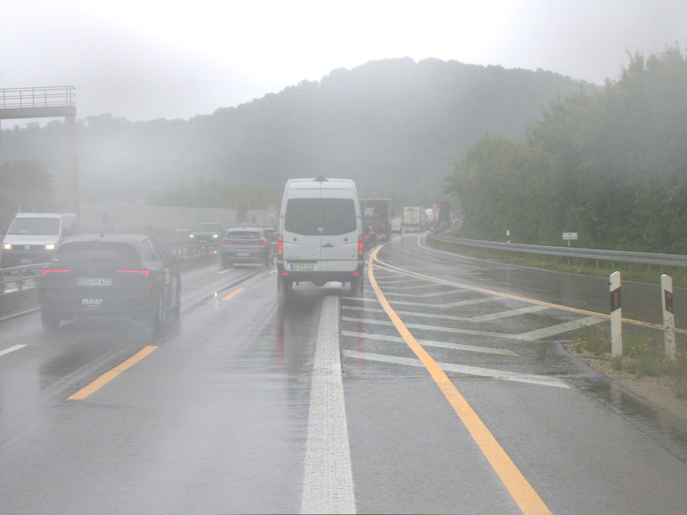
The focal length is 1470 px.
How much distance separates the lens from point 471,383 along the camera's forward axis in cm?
1446

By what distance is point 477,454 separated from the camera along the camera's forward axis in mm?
10005

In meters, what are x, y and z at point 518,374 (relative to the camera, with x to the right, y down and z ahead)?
(1.85, 1.23, 15.56)

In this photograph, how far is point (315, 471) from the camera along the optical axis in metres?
9.25

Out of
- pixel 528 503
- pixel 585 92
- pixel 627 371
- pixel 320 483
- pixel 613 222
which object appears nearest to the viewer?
pixel 528 503

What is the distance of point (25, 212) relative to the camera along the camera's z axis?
2464 cm

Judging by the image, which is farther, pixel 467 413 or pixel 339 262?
pixel 339 262

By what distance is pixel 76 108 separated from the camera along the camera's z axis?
249 ft

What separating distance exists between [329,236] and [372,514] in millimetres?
24180

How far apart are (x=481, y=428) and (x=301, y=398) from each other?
68.5 feet

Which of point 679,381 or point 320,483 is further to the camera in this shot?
point 679,381

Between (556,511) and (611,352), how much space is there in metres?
10.9

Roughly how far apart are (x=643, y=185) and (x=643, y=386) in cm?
4308

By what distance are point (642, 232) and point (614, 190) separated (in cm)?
403

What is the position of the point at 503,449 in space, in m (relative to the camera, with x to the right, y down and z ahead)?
(1.12, 1.33, 10.26)

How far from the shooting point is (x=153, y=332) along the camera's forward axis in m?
20.8

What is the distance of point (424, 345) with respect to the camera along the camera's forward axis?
19.3 m

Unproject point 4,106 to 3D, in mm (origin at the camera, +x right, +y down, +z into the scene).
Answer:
(-17580, -7775, 76181)

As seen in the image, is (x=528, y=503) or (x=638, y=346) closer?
(x=528, y=503)

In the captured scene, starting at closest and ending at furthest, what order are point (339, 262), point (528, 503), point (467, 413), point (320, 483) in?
point (528, 503) < point (320, 483) < point (467, 413) < point (339, 262)

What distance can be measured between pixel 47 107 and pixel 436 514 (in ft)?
230

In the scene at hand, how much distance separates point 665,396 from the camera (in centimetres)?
1367

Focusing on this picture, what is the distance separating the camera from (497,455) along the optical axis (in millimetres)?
10013
